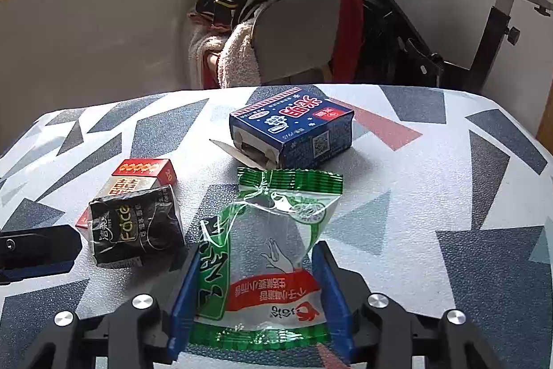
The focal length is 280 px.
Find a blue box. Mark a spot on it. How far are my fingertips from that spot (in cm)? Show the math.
Where the fingertips would meet: pixel (262, 257), depth ≈ 12.9 cm
Blue box: pixel (295, 128), depth ≈ 21.1 cm
Ahead = object depth − fingertip depth = 21.1 − 12.9 = 8.2 cm
Right of the fingertips ≈ 2.7 cm
Down from the fingertips ≈ -7.8 cm
Straight-line distance = √(ahead² + right² + down²) = √(8.2² + 2.7² + (-7.8)²) = 11.6 cm
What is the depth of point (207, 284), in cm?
10.2
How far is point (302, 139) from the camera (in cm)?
20.7
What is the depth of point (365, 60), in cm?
88.3
